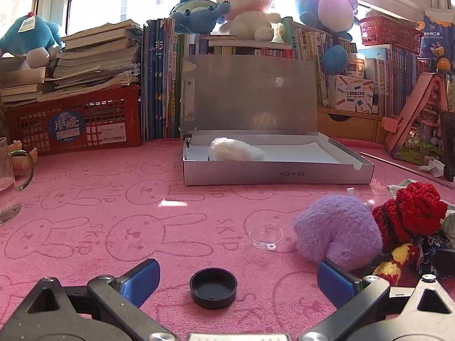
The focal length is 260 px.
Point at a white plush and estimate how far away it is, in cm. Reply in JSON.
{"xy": [235, 150], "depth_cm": 33.5}
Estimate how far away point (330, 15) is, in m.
0.54
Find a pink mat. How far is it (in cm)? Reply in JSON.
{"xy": [100, 212], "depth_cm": 27.1}
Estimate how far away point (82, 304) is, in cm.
8.0
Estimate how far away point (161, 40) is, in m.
0.47
